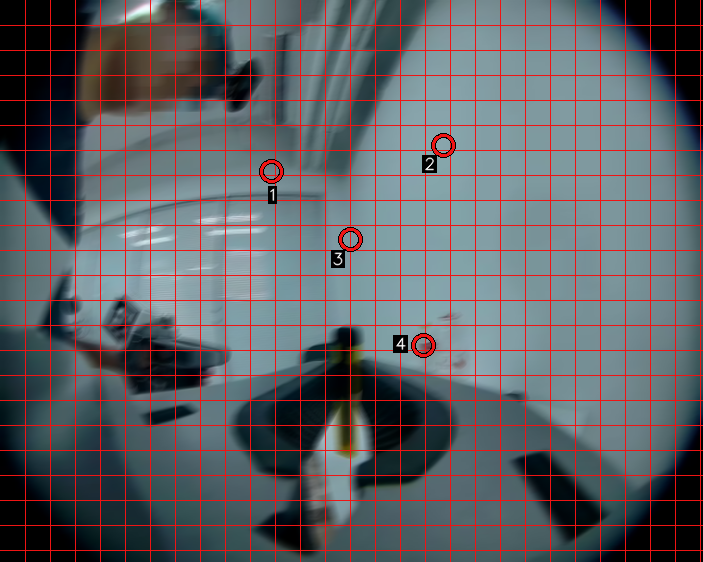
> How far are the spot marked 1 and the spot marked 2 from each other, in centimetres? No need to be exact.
~193 cm
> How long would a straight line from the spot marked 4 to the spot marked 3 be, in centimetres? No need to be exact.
~135 cm
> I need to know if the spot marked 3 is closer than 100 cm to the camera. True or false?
false
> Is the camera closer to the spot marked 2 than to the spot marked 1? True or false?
true
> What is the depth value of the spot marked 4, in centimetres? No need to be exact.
~71 cm
